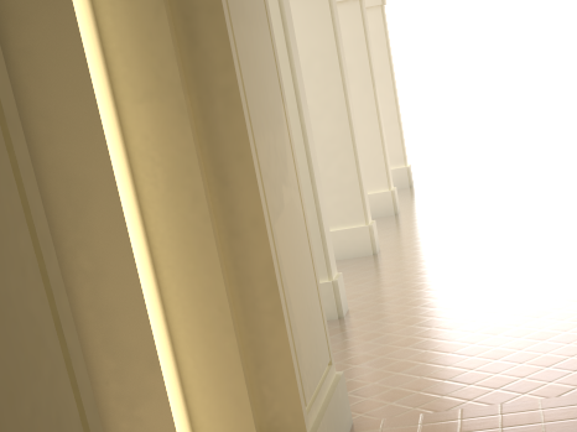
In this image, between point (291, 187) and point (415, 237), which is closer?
point (291, 187)

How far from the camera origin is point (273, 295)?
6.72m

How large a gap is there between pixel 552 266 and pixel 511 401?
4914mm

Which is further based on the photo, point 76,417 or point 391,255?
point 391,255

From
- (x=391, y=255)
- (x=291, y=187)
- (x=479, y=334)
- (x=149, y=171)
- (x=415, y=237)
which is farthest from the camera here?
(x=415, y=237)

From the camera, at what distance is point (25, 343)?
3252 mm

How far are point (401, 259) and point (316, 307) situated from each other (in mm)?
7291

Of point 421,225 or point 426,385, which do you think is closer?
point 426,385

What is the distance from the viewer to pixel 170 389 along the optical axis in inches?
259

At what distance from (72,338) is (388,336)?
7472 millimetres

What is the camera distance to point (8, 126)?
11.3 feet

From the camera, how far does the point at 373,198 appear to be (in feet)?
64.0

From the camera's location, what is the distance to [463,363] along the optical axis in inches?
368

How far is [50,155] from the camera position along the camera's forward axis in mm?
6409

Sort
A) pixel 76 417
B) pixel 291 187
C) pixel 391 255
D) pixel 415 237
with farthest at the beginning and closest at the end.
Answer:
pixel 415 237 → pixel 391 255 → pixel 291 187 → pixel 76 417

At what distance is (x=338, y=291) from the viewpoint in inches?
473

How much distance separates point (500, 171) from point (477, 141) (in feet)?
27.0

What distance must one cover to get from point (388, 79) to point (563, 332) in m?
13.8

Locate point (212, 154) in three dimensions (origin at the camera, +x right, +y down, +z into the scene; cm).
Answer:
(-44, -34, 666)

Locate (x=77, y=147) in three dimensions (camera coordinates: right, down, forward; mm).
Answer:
(-1163, -353, 6373)

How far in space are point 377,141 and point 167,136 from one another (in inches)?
512

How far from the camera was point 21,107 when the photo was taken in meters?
6.39

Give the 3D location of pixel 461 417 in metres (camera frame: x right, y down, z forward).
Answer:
(1.28, 1.47, 7.90)
